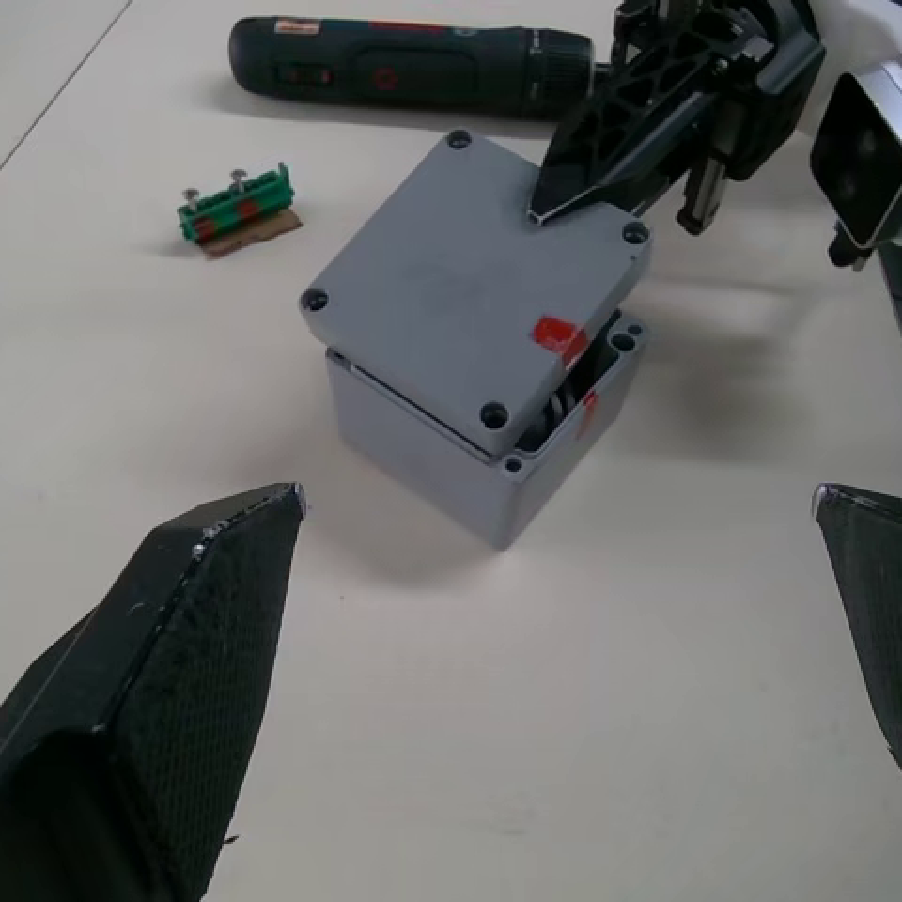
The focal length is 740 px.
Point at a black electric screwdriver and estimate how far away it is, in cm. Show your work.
Location: (528, 74)
Edge pixels: (229, 50), (592, 77)
Size in the image = √((592 - 229)² + (77 - 50)²) = 364 px
Real size ≈ 17.3 cm
Distance = focal length × real size / size in the image = 740 × 17.3 / 364 = 35.2 cm
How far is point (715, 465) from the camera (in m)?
0.254
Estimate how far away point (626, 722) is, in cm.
20.4
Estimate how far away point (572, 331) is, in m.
0.190
